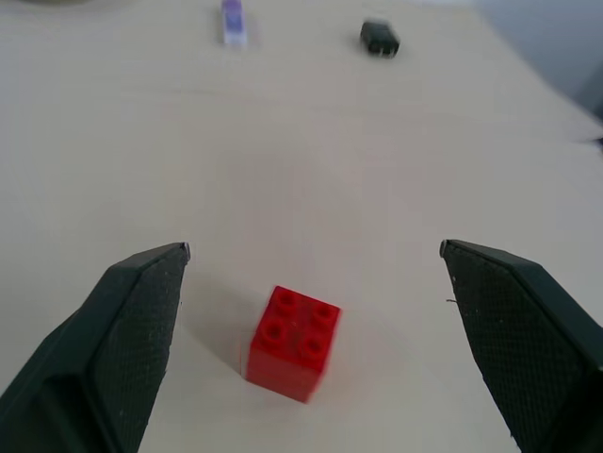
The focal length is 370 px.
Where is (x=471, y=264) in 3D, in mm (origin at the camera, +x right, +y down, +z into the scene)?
(42, 9, 89)

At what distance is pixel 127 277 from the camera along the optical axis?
7.3cm

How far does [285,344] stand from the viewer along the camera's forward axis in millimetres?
149

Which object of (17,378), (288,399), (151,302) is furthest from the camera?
(288,399)

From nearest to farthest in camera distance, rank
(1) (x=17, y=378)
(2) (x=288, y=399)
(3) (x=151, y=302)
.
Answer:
(1) (x=17, y=378) < (3) (x=151, y=302) < (2) (x=288, y=399)

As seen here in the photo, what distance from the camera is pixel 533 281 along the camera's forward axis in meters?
0.071

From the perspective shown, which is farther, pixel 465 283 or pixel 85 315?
pixel 465 283

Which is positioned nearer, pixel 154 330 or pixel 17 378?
pixel 17 378

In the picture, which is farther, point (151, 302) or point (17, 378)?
point (151, 302)

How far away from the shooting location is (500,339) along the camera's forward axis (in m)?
0.075

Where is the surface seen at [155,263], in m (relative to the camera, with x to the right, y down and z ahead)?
(-0.031, 0.008, 0.082)

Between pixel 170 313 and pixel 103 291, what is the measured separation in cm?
2.5

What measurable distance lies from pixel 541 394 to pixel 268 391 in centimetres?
13.0

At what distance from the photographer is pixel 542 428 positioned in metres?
0.064

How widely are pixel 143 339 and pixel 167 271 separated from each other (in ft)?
0.062

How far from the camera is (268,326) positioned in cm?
15.2

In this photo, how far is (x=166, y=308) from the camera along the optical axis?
86 millimetres

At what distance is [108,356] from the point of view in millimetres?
60

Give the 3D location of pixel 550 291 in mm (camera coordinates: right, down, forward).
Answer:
(48, 12, 69)

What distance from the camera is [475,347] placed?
0.281ft
